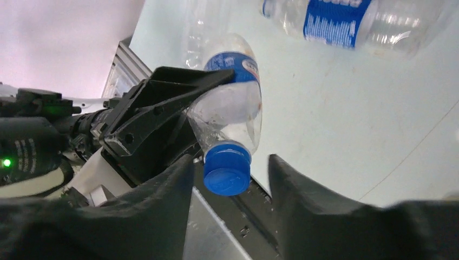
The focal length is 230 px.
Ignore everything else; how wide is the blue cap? 2.8 cm
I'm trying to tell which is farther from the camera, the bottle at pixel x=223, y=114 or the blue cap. The bottle
